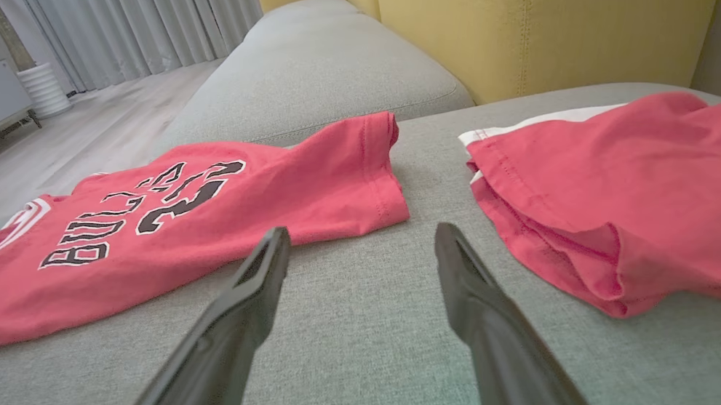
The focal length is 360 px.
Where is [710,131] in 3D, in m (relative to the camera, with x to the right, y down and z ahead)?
(0.208, -0.043, 0.209)

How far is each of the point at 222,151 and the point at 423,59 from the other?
1.555 feet

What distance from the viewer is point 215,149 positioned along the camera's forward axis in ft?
1.19

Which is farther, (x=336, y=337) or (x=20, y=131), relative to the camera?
(x=20, y=131)

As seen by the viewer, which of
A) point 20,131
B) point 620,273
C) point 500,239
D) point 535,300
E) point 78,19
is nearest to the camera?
point 620,273

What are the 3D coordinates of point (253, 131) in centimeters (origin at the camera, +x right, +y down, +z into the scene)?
(-16.6, -10.9, 55.8)

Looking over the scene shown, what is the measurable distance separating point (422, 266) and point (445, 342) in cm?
4.7

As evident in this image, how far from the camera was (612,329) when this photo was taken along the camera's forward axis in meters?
0.15

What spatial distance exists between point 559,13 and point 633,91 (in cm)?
14.8

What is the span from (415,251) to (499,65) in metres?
0.44

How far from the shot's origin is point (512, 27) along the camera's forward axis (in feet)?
1.61

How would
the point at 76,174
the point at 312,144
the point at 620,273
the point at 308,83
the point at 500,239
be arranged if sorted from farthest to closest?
the point at 76,174 > the point at 308,83 > the point at 312,144 > the point at 500,239 > the point at 620,273

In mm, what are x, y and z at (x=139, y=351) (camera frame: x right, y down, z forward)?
(-116, 78, 183)

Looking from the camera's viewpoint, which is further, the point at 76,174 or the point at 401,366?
the point at 76,174

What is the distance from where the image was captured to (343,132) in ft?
0.85

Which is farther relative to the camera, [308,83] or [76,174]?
[76,174]

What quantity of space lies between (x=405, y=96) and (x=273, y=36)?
785 mm

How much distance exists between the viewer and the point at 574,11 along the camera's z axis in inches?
17.89

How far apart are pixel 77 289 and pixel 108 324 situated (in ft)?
0.10

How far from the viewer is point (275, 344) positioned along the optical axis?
17.3 centimetres

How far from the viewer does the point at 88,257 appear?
26.1 cm

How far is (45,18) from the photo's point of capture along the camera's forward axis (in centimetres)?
297.7

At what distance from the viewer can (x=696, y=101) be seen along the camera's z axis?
9.10 inches
